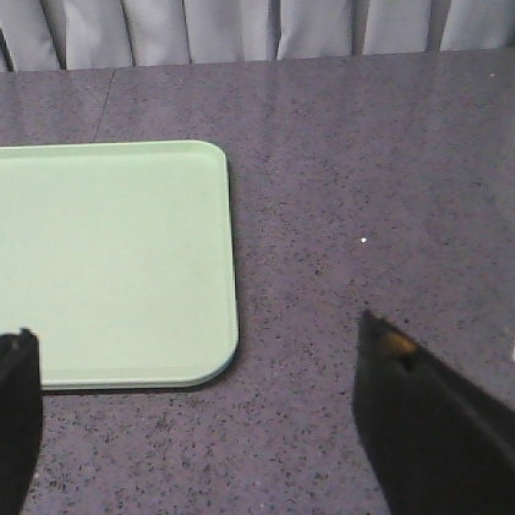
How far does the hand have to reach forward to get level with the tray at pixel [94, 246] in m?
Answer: Looks like 0.316 m.
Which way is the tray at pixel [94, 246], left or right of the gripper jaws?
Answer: Should be left.
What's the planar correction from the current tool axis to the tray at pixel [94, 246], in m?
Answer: Shift 0.071 m to the left and 0.116 m down.
